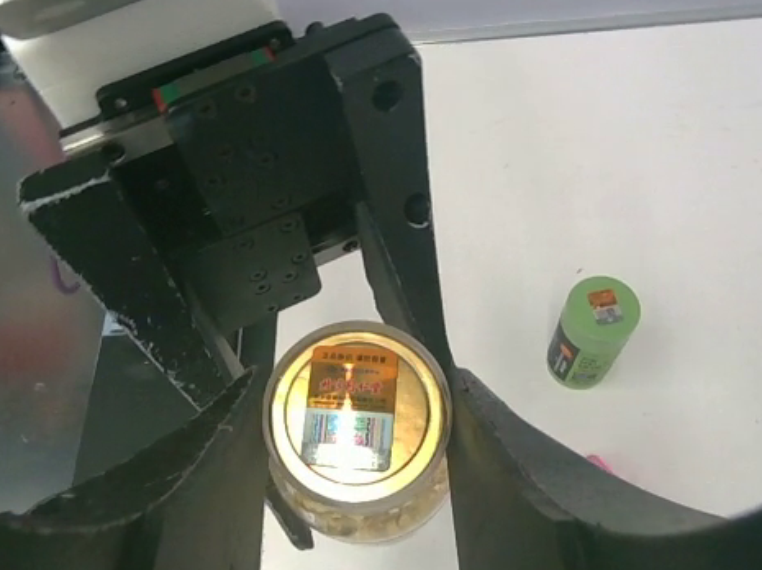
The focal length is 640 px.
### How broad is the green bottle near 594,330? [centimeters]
5 cm

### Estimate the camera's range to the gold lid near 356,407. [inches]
5 in

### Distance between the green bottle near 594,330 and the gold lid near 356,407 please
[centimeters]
33 cm

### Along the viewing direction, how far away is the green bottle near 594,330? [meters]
0.43 m

